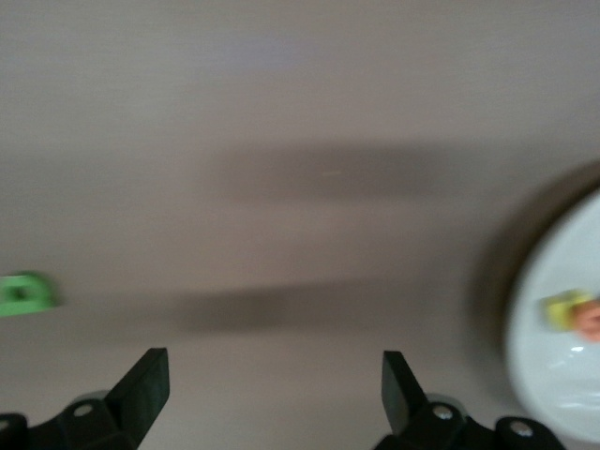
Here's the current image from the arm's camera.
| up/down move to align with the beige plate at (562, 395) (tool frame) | 7 cm down |
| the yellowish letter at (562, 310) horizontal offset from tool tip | 18 cm right |
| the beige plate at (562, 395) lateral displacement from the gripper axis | 19 cm right |
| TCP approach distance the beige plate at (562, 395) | 8 cm |
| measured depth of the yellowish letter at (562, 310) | 23 cm |
